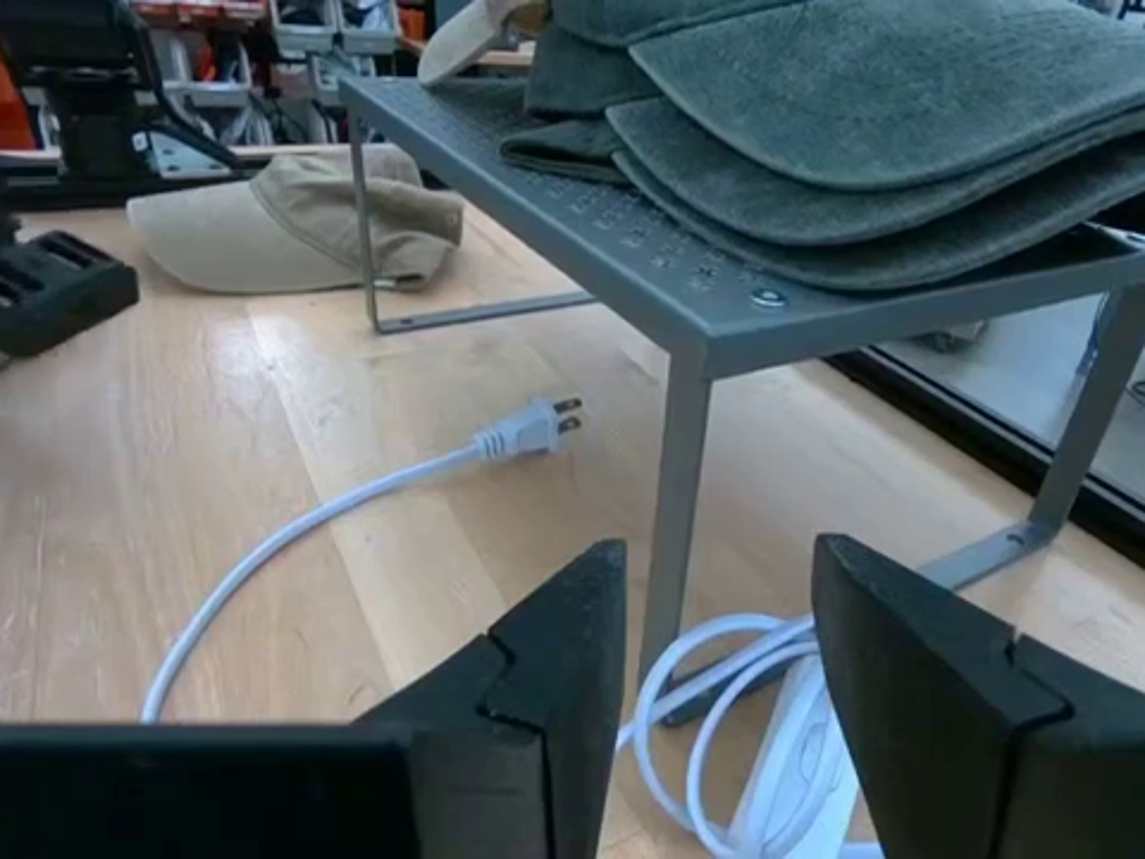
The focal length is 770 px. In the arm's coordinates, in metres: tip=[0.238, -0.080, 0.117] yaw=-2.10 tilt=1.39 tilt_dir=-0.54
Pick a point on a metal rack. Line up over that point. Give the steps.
Metal rack: pixel (702, 299)
Spot straight below the gripper: below the picture
Offset right in the picture ≈ 0.002 m
Offset up in the picture ≈ 0.095 m
Picture right, in the arm's axes = (cos(yaw), sin(yaw)) = (cos(-2.10), sin(-2.10)) = (-0.505, -0.863)
Picture up, in the arm's axes = (-sin(yaw), cos(yaw)) = (0.863, -0.505)
Move = offset right × picture right + offset up × picture up = 0.002 × (-0.505, -0.863) + 0.095 × (0.863, -0.505) = (0.081, -0.050) m
New position = tip + move = (0.238, -0.080) + (0.081, -0.050) = (0.319, -0.130) m
Length of the move = √(0.081² + (-0.050)²) = 0.095 m
Already lined up (within 0.02 m)? 0.095 ≥ 0.02, so no
